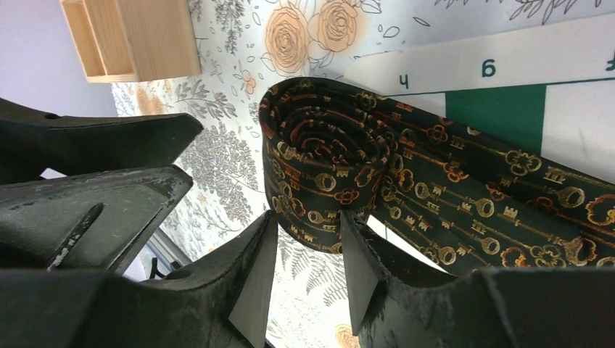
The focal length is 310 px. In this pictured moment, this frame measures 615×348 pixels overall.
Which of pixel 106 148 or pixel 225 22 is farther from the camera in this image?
pixel 225 22

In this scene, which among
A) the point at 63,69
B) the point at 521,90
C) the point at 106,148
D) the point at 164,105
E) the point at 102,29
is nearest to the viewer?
the point at 521,90

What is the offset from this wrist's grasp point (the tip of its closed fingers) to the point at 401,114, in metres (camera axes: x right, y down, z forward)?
(0.045, -0.049, 0.003)

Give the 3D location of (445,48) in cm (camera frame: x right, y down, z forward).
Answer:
(5.8, -5.6, 13.5)

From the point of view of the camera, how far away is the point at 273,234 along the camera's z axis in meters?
0.126

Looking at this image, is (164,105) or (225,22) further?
(164,105)

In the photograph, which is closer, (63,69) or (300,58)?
(300,58)

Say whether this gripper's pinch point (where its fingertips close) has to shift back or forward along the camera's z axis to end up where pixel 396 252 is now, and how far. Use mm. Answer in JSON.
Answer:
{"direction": "back", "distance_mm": 58}

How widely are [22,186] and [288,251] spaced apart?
0.627 ft

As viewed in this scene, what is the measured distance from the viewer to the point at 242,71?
0.236 meters

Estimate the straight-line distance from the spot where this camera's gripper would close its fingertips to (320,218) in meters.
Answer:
0.006

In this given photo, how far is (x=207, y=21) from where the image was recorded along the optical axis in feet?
0.805

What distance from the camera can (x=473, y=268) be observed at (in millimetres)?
148

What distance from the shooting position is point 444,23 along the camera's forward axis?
0.131 m

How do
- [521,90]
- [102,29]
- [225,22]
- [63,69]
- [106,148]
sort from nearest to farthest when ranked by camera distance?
[521,90]
[106,148]
[225,22]
[102,29]
[63,69]

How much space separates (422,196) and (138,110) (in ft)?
1.311

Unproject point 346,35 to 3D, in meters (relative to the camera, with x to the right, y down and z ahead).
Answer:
(0.019, -0.075, 0.166)

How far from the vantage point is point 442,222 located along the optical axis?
0.150 m

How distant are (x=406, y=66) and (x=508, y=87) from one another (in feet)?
0.147

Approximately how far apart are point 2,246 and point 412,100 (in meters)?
0.186

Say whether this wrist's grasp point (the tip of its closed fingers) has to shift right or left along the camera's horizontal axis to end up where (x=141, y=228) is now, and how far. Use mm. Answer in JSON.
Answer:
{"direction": "left", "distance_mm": 73}

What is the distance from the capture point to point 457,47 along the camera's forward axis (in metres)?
0.131

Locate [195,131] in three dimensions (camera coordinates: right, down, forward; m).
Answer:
(-0.066, -0.026, 0.179)

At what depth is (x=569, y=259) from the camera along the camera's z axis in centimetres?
11.2

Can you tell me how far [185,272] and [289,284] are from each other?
0.232m

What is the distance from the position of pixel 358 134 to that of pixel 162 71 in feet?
0.603

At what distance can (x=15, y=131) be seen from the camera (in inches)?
6.28
